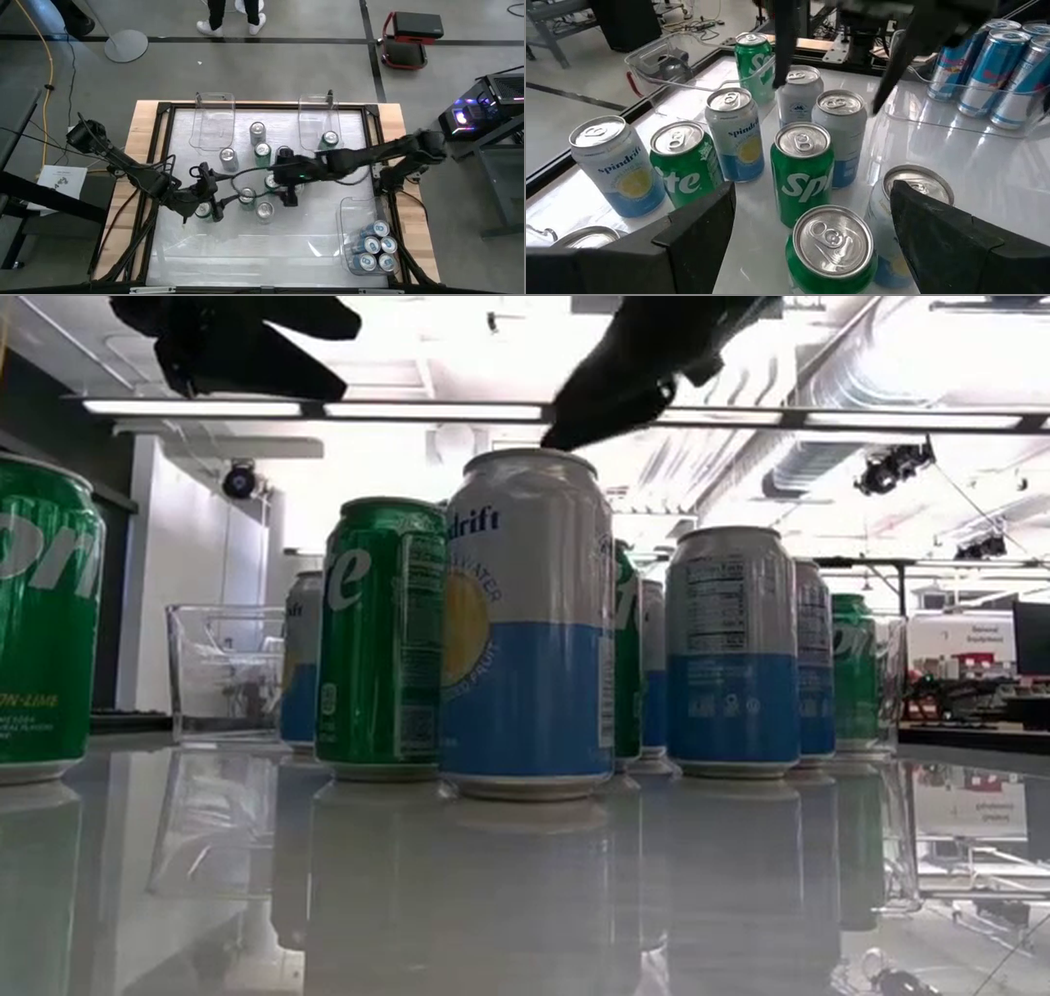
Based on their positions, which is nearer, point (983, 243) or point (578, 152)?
point (983, 243)

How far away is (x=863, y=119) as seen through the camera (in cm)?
30.3

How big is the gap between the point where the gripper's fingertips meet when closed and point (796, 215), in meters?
0.197

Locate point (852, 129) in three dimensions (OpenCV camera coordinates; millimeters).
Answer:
(70, -23, 299)

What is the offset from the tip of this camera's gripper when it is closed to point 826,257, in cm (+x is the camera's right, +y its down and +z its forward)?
(1.4, 5.2, 6.5)

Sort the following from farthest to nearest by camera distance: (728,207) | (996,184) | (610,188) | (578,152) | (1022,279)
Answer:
1. (996,184)
2. (610,188)
3. (578,152)
4. (728,207)
5. (1022,279)

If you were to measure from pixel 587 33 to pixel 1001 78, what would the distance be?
4872 mm

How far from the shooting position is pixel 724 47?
73.7 cm

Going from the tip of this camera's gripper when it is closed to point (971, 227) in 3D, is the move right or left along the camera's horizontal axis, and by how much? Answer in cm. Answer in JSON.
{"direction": "right", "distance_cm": 3.7}

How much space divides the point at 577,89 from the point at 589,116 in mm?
568

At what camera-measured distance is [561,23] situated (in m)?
3.075

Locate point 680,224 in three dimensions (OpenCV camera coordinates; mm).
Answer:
(-29, 20, 69)

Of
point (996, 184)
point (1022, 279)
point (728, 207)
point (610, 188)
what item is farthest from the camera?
point (996, 184)

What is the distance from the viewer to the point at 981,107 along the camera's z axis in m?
0.465

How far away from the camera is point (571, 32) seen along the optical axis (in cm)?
300.0

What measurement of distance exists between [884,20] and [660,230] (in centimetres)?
21.4

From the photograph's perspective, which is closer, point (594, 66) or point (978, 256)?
point (978, 256)

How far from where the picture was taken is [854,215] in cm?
19.7

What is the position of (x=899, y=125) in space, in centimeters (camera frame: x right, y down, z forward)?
(19.8, -4.2, 47.6)

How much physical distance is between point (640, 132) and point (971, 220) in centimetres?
52.6

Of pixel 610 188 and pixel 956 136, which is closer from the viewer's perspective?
pixel 610 188

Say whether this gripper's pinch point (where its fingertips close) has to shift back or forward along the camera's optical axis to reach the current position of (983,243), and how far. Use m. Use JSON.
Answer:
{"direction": "back", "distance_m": 0.049}

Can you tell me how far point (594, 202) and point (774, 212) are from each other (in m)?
0.255

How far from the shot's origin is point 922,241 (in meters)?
0.083

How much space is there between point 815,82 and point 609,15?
3460 mm

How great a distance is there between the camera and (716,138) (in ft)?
1.083

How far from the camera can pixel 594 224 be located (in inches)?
13.51
